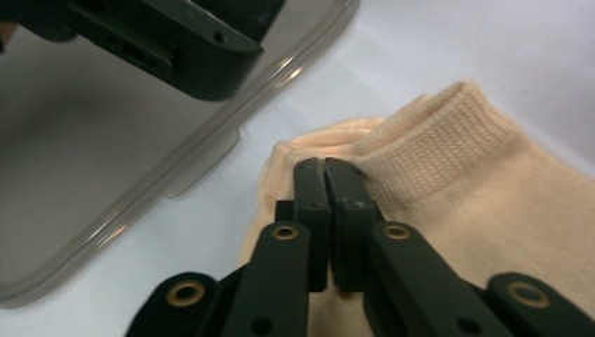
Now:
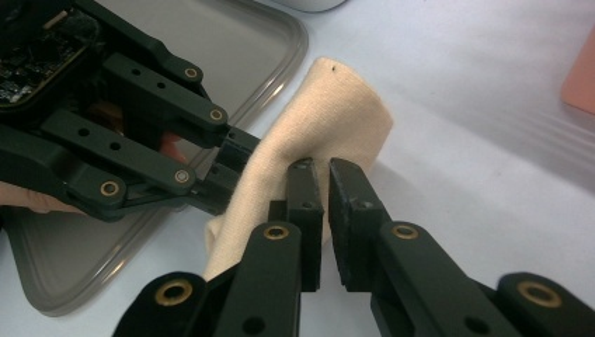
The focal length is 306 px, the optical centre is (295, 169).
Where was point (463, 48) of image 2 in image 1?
[571, 36]
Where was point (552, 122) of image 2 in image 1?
out of view
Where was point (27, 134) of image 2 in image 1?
moved
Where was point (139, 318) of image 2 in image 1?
on the gripper
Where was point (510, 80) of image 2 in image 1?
out of view
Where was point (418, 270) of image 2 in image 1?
on the gripper
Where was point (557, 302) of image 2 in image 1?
on the gripper
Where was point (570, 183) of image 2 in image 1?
out of view
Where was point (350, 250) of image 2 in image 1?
on the gripper
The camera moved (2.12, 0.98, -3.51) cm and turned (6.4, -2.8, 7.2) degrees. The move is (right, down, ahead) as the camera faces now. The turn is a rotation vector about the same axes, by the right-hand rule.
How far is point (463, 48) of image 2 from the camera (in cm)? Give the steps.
Match in image 1: (571, 36)
Lens distortion: small
Without the rotation = (571, 36) rotated by (-6.4, 2.8, -7.2) degrees = (568, 36)
Parallax in x = 568 - 463 = 105 px
Pixels from centre = 568 - 295 = 273 px
Depth = (focal length × move right - pixels from centre × move ahead) / parallax = (306 × 2.12 - 273 × (-3.51)) / 105 = (648.72 - (-958.23)) / 105 = 1606.95 / 105 = 15.3 cm
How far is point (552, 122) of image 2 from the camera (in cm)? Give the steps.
Match in image 1: out of view, so can't triangulate
Estimated depth ≈ 12.5 cm
